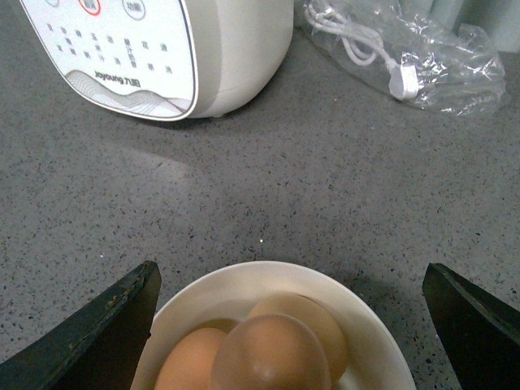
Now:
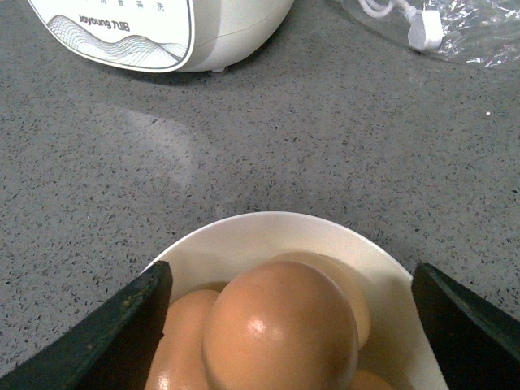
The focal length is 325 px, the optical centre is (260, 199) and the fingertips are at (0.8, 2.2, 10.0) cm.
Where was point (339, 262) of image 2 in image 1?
[321, 306]
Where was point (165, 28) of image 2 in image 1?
[172, 85]
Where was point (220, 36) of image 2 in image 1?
[221, 91]
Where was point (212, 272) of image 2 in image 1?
[211, 311]
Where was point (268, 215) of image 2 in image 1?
[260, 264]
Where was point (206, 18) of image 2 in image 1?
[209, 78]
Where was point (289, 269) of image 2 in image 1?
[278, 324]
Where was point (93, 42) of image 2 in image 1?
[106, 93]
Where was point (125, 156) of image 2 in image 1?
[134, 198]
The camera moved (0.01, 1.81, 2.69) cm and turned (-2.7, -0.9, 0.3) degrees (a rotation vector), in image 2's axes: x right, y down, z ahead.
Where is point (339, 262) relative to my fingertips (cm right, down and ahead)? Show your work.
Match in image 1: (321, 306)
Lens distortion: small
Without the rotation = (321, 306) rotated by (2.7, 0.9, -0.3) degrees = (326, 289)
Shift in y = 289 - 262 = 27 px
Pixels from centre = 289 - 199 = 90 px
Depth = (focal length * move down - pixels from centre * move ahead) / shift = (325 * 1.81 - 90 * 2.69) / 27 = (588.25 - 242.1) / 27 = 346.15 / 27 = 12.8 cm
Right of the camera = (x - centre x) * depth / focal length = (339 - 260) * 12.8 / 325 = 3.1 cm
Down from the camera = (y - centre y) * depth / focal length = (262 - 199) * 12.8 / 325 = 2.5 cm
Offset = (right, down, depth) - fingertips = (3.1, 2.5, 12.8) - (0.8, 2.2, 10.0) = (2.3, 0.3, 2.8) cm
Would the fingertips close on that exact spot? no
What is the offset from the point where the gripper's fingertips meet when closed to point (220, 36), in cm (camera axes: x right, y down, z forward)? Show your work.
Match in image 1: (221, 91)
Lens distortion: small
Without the rotation = (221, 91) rotated by (2.7, 0.9, -0.3) degrees = (225, 74)
Shift in y = 74 - 36 = 38 px
Pixels from centre = 74 - 199 = -125 px
Depth = (focal length * move down - pixels from centre * move ahead) / shift = (325 * 1.81 - (-125) * 2.69) / 38 = (588.25 - (-336.25)) / 38 = 924.5 / 38 = 24.3 cm
Right of the camera = (x - centre x) * depth / focal length = (220 - 260) * 24.3 / 325 = -3.0 cm
Down from the camera = (y - centre y) * depth / focal length = (36 - 199) * 24.3 / 325 = -12.2 cm
Offset = (right, down, depth) - fingertips = (-3.0, -12.2, 24.3) - (0.8, 2.2, 10.0) = (-3.8, -14.4, 14.3) cm
Would the fingertips close on that exact spot? no
